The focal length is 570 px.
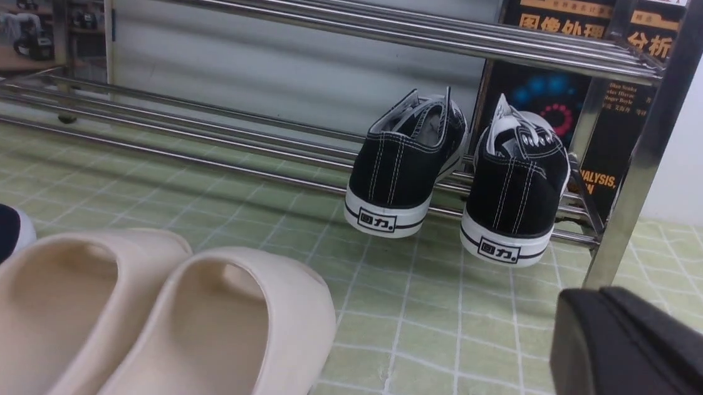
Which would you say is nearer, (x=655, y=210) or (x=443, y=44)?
(x=443, y=44)

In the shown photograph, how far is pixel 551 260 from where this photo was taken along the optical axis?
1.942ft

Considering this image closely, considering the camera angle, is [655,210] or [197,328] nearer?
[197,328]

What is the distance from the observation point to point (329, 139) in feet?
2.40

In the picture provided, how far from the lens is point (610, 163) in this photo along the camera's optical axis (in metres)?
0.63

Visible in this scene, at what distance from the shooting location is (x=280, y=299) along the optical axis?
36.2cm

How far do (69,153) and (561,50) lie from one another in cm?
58.4

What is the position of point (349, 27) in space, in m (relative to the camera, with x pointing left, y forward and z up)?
(0.001, 0.483, 0.145)

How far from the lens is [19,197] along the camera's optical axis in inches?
23.61

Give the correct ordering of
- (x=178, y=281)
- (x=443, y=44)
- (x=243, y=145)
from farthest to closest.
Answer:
(x=243, y=145), (x=443, y=44), (x=178, y=281)

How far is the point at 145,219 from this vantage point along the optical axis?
0.58 metres

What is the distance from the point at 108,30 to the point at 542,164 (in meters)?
0.59

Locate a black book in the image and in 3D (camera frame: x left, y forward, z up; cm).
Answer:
(542, 86), at (-20.8, 61.7, 12.1)

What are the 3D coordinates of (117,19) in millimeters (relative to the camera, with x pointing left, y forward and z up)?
(304, 743, 232)

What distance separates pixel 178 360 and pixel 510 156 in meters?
0.28

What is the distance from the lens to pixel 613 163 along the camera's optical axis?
630mm

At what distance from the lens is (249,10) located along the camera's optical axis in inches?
19.88

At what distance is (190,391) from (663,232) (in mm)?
578
